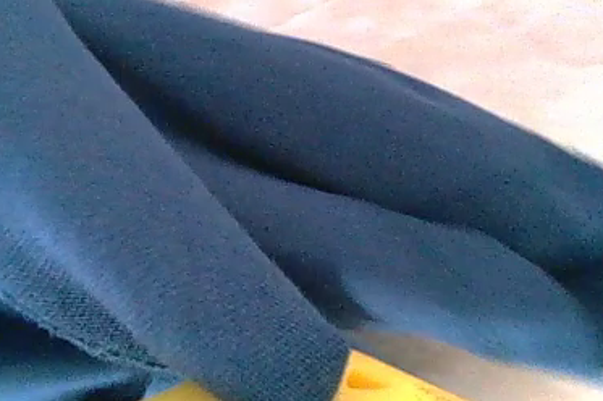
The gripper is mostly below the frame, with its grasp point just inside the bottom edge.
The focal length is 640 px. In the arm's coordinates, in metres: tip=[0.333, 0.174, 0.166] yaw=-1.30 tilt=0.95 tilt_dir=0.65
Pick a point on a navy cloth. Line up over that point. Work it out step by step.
Navy cloth: pixel (76, 193)
Going straight down, the gripper lands at: (305, 382)
Offset right in the image ≈ -0.012 m
Offset up in the image ≈ 0.021 m
Image right, in the arm's axes = (cos(yaw), sin(yaw)) = (cos(-1.30), sin(-1.30)) = (0.267, -0.964)
Image up, in the arm's axes = (-sin(yaw), cos(yaw)) = (0.964, 0.267)
Move = offset right × image right + offset up × image up = -0.012 × (0.267, -0.964) + 0.021 × (0.964, 0.267) = (0.017, 0.017) m
Goal = tip + move = (0.333, 0.174) + (0.017, 0.017) = (0.350, 0.191) m
Distance to move = √(0.017² + 0.017²) = 0.024 m
Already lined up (within 0.02 m)? 0.024 ≥ 0.02, so no
